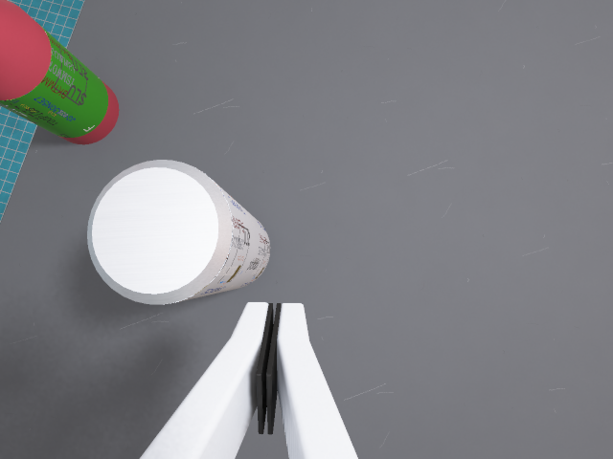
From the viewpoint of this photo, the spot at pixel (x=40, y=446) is 26 centimeters away.
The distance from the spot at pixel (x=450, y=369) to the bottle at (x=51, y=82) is 29 centimeters.
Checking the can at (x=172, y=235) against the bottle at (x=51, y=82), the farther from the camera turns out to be the bottle.
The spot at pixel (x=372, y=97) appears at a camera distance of 28 centimeters.
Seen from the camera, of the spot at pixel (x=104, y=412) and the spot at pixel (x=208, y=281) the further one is the spot at pixel (x=104, y=412).
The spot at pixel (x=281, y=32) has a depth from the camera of 29 centimeters.
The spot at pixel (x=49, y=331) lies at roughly 27 centimeters from the camera.
